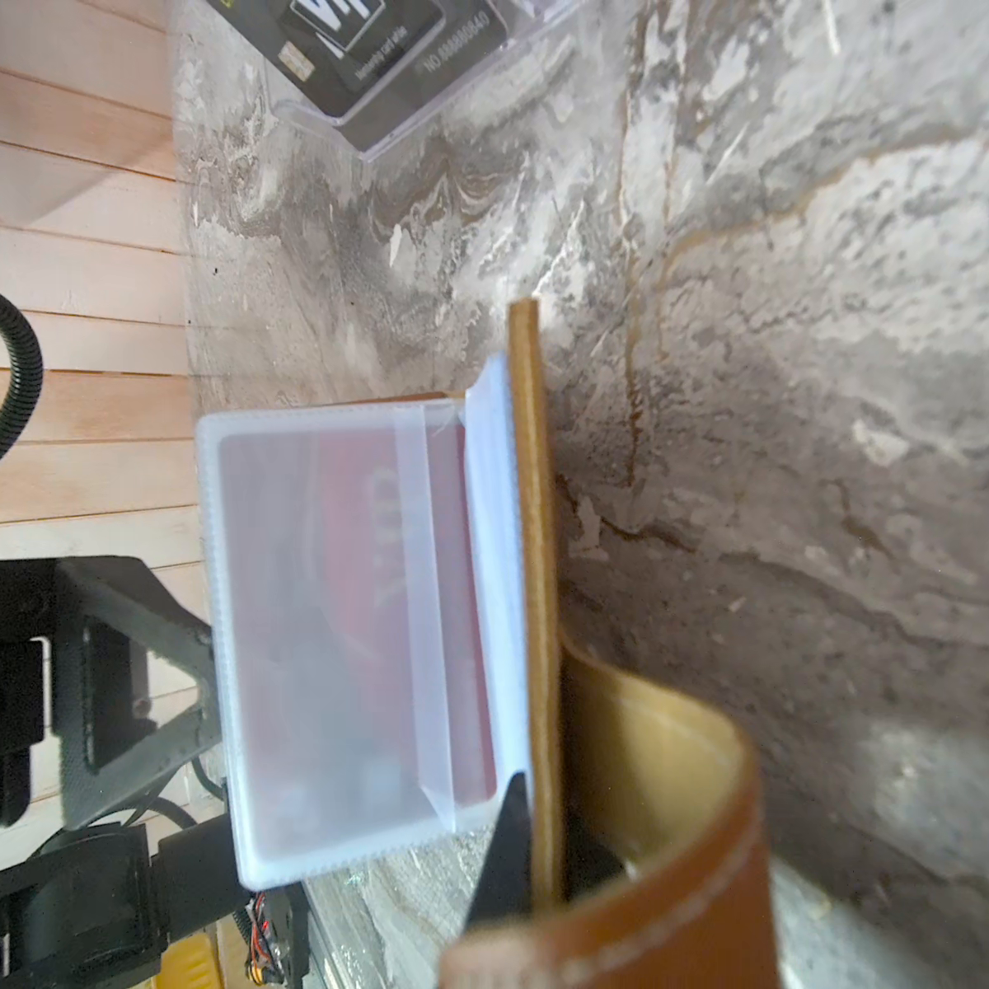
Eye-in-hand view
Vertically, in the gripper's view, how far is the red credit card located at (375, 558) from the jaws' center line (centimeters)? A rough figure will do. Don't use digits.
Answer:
Up two centimetres.
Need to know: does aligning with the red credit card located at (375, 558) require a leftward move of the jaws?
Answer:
Yes.
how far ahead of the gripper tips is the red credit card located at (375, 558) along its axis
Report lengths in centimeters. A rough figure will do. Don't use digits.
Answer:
Four centimetres.
